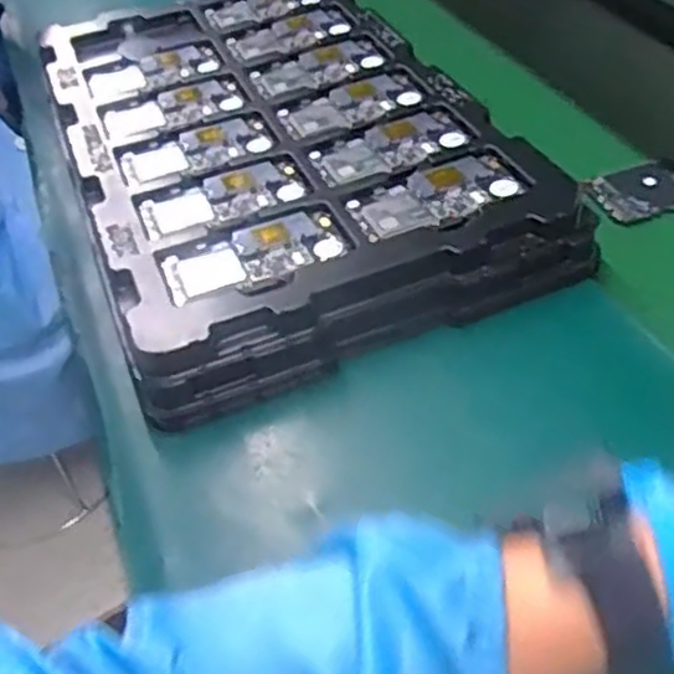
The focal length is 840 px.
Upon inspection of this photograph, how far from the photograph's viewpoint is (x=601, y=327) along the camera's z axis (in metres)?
0.55

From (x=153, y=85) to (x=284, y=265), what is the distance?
1.082ft

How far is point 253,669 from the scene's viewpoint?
314 mm

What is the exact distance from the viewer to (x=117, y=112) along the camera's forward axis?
76.4 cm

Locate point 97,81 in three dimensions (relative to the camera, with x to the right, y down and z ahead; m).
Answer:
(-0.242, -0.258, 0.846)

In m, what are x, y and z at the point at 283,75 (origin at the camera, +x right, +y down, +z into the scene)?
(-0.051, -0.250, 0.795)

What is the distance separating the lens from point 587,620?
0.32 m

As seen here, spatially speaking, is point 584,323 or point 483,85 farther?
point 483,85

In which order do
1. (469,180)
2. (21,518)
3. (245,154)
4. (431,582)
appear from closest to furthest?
(431,582) < (469,180) < (245,154) < (21,518)

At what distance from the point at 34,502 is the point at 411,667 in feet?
4.10

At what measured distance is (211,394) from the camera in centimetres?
53.2

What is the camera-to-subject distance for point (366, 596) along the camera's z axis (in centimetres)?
32.0

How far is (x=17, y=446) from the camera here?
1437 millimetres

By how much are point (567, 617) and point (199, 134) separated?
1.779 ft

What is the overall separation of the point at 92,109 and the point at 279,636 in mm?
599

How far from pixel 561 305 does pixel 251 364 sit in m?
0.21

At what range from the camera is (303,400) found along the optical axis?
1.798 ft

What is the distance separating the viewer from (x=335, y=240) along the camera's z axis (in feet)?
1.95

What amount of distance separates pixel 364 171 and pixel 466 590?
0.41 m

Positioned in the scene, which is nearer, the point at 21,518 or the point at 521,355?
the point at 521,355

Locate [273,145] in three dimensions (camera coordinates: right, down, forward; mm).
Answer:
(-53, -161, 704)

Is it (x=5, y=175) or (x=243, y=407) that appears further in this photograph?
(x=5, y=175)

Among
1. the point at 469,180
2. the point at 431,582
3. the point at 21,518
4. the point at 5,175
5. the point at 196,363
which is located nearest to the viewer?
the point at 431,582
